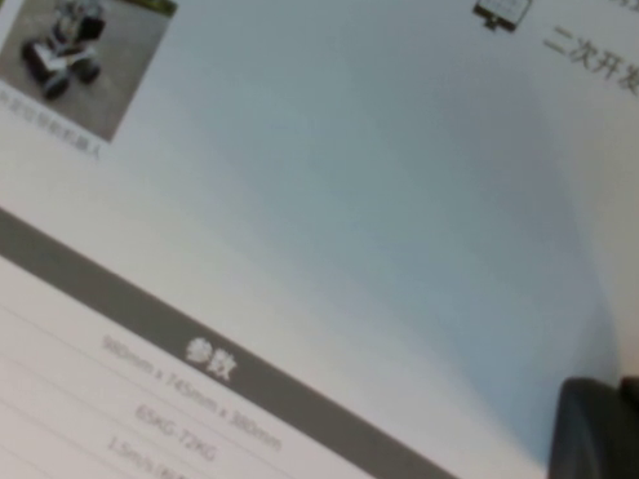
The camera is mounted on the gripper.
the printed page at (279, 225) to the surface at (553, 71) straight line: 5 centimeters
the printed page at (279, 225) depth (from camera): 13 centimeters
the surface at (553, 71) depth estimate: 12 centimeters
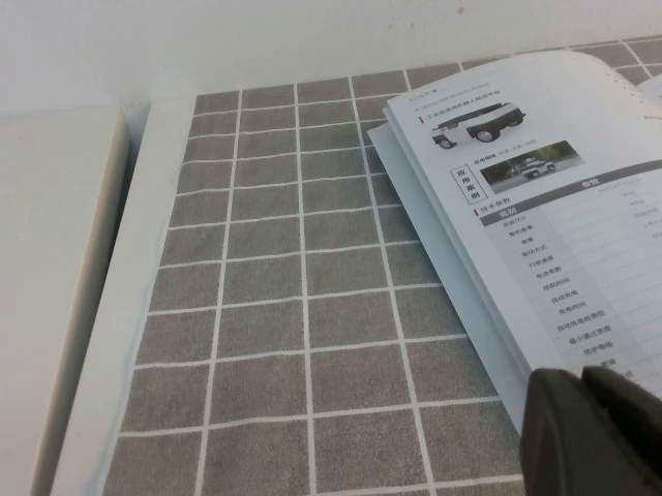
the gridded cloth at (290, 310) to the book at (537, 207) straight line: 15 centimeters
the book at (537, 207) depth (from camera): 35 centimeters
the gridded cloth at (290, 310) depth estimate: 35 centimeters
